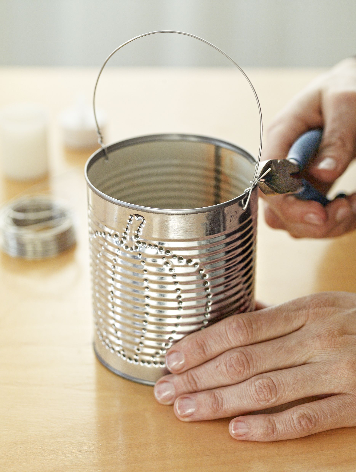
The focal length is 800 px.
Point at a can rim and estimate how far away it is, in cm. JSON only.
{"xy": [164, 139], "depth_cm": 48.4}
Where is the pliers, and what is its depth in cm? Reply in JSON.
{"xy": [292, 171], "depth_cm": 46.5}
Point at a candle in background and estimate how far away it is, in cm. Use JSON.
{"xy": [81, 125], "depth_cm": 73.9}
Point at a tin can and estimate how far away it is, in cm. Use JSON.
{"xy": [167, 240], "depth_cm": 41.1}
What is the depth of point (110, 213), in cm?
41.8
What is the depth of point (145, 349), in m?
0.447
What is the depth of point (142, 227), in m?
0.411
